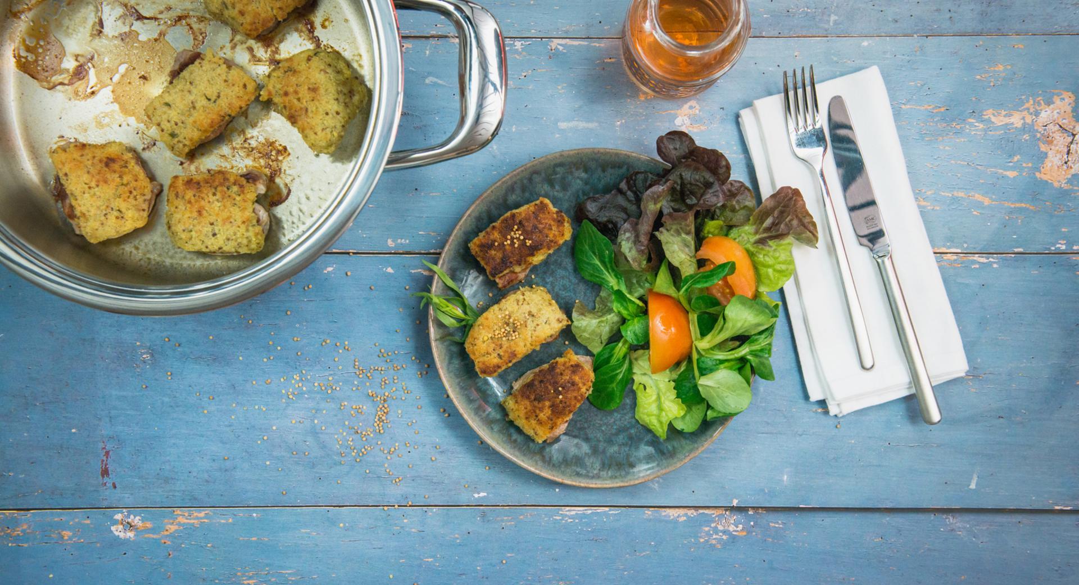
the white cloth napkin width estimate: 10.6 cm.
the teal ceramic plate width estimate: 21.9 cm.
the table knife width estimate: 1.8 cm.
